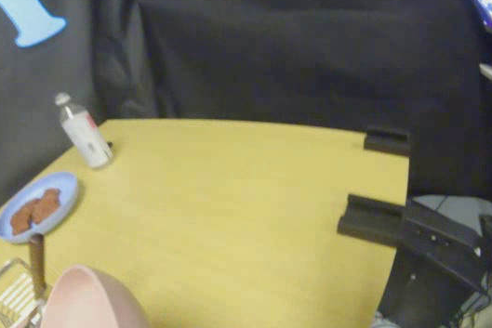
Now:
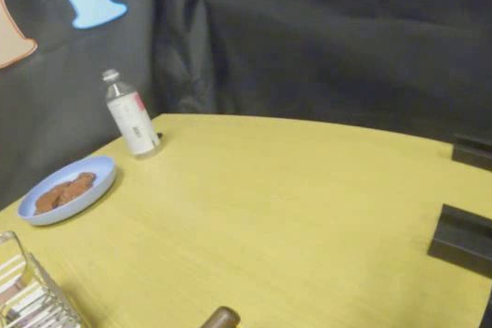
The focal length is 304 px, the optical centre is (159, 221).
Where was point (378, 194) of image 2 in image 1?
[302, 189]
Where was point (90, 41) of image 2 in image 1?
[34, 58]
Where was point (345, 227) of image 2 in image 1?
[276, 220]
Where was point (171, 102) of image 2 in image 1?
[114, 107]
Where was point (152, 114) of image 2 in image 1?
[100, 125]
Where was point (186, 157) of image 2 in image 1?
[138, 165]
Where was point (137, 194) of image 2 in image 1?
[101, 205]
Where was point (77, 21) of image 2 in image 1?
[20, 39]
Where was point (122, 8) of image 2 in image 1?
[62, 22]
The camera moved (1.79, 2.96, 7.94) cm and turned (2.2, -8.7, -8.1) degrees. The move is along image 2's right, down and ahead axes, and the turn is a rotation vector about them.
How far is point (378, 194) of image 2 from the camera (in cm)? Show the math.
In image 1: (302, 189)
Lens distortion: too large to triangulate
Depth by eye ~ 26.2 cm
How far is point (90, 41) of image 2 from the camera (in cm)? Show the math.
In image 1: (34, 58)
Lens distortion: too large to triangulate
Depth by eye ~ 76.3 cm
